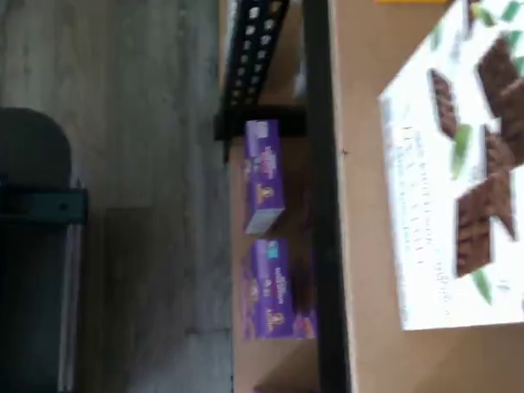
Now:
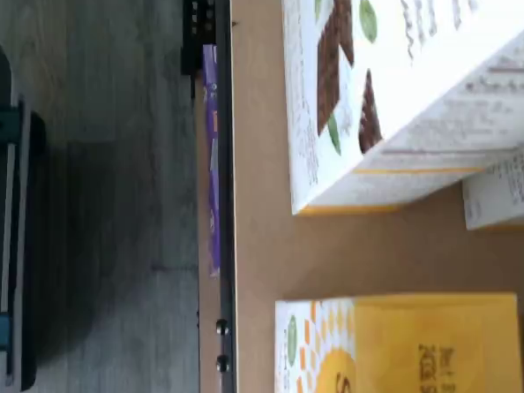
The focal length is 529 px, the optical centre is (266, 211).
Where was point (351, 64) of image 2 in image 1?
[513, 240]
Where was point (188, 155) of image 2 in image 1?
[220, 219]
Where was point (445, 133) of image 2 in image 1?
out of view
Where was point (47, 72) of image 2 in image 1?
[86, 140]
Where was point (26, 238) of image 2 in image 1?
[76, 309]
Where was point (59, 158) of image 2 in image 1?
[97, 223]
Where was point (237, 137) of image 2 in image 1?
[351, 257]
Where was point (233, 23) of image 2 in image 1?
[343, 151]
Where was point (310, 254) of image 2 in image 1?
[422, 368]
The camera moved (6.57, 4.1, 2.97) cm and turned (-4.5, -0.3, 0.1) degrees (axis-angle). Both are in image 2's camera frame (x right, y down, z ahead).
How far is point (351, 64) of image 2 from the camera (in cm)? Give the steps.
Match in image 1: (513, 240)
Lens distortion: small
Without the rotation = (513, 240) rotated by (4.5, 0.3, -0.1) degrees = (516, 198)
Disparity in x = 516 - 351 = 165 px
Pixels from centre = 516 - 266 = 250 px
Depth = (focal length × move right - pixels from centre × move ahead) / disparity = (529 × 6.57 - 250 × 2.97) / 165 = (3475.53 - 742.5) / 165 = 2733.03 / 165 = 16.6 cm
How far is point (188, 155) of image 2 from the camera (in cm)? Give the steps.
Match in image 1: (220, 219)
Lens distortion: small
Without the rotation = (220, 219) rotated by (4.5, 0.3, -0.1) degrees = (223, 177)
Disparity in x = 223 - 188 = 35 px
Pixels from centre = 223 - 266 = -43 px
Depth = (focal length × move right - pixels from centre × move ahead) / disparity = (529 × 6.57 - (-43) × 2.97) / 35 = (3475.53 - (-127.71)) / 35 = 3603.24 / 35 = 102.9 cm
